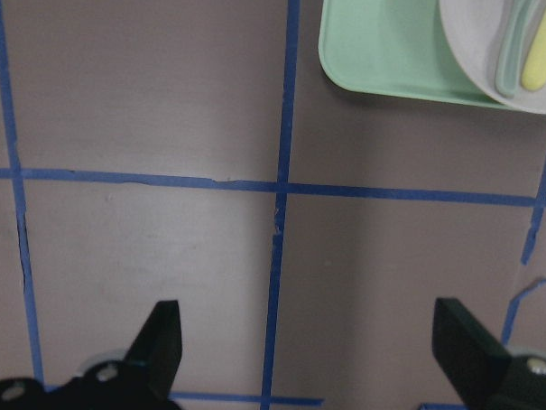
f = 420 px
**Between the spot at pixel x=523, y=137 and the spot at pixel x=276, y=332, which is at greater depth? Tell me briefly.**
The spot at pixel x=276, y=332, I'd say.

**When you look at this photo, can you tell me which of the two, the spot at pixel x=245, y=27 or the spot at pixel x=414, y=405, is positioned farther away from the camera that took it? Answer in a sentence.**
My answer is the spot at pixel x=414, y=405.

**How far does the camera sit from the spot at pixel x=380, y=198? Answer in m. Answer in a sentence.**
The camera is 0.384 m from the spot at pixel x=380, y=198.

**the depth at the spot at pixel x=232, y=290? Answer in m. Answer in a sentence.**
It's 0.411 m away.

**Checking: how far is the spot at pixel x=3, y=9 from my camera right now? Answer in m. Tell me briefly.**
Estimated at 0.337 m.

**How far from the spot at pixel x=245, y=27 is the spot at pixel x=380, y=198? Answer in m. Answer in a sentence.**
I'd say 0.187 m.

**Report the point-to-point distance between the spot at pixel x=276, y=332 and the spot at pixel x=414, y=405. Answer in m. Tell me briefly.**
Around 0.175 m.

